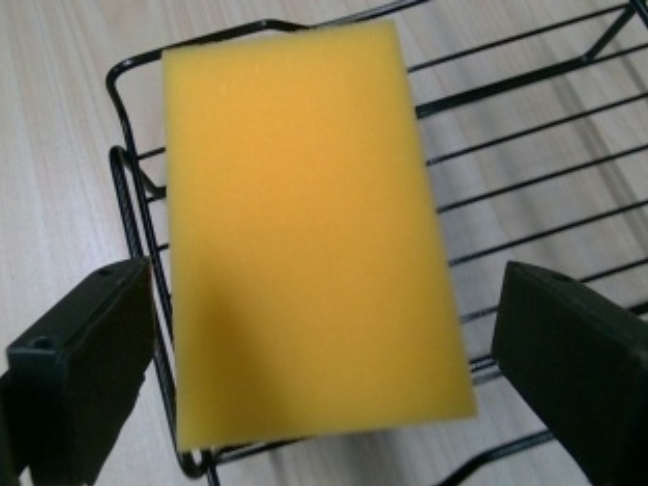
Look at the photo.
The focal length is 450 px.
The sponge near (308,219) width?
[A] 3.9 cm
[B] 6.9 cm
B
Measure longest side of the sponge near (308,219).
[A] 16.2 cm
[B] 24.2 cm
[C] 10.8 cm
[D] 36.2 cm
C
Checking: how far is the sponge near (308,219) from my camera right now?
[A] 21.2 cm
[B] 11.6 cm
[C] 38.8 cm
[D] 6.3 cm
B
